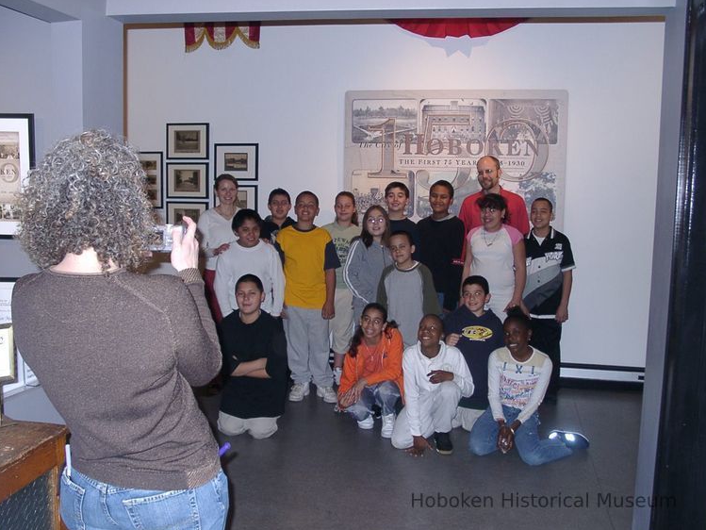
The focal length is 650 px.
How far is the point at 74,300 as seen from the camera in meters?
1.19

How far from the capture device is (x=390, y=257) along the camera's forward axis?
4.57 meters

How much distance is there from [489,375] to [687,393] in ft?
5.25

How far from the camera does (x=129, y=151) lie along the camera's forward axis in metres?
1.28

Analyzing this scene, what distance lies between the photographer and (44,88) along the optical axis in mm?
3165

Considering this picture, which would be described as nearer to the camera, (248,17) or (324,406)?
(248,17)

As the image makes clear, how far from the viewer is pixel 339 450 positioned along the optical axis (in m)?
3.71

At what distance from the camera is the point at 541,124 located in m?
5.15

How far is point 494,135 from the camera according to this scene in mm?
5244

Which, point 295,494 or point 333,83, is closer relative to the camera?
point 295,494

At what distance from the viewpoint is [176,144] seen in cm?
564

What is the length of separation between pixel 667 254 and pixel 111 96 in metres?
2.45

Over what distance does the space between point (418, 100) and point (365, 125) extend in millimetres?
482

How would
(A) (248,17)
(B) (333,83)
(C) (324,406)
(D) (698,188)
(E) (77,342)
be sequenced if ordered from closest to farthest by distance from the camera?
1. (E) (77,342)
2. (D) (698,188)
3. (A) (248,17)
4. (C) (324,406)
5. (B) (333,83)

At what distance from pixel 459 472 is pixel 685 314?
63.2 inches

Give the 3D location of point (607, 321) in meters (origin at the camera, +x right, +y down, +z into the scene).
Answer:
(2.04, 0.45, 5.21)

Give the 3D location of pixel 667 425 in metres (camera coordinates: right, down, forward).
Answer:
(1.11, 0.57, 2.29)

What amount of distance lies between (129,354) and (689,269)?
1.90 m

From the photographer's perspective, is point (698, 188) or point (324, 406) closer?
point (698, 188)

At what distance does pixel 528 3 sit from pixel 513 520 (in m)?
2.22

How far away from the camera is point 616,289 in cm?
518

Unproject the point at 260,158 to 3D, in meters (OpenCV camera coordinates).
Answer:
(-0.79, -0.90, 5.54)

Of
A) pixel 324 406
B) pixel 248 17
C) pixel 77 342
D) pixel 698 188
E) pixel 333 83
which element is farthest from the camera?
pixel 333 83
